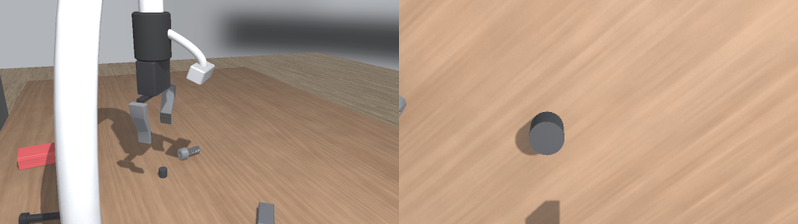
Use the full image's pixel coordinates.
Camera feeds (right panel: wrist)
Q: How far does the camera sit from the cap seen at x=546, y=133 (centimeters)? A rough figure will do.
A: about 20 cm
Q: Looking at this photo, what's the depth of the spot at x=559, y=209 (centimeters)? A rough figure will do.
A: about 23 cm
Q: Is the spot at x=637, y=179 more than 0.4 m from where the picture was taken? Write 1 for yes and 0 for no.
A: 0
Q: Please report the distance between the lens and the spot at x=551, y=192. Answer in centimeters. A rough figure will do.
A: about 23 cm
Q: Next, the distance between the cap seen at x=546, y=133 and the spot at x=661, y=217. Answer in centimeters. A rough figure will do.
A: about 9 cm
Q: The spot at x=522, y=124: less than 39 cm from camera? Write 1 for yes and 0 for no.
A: 1
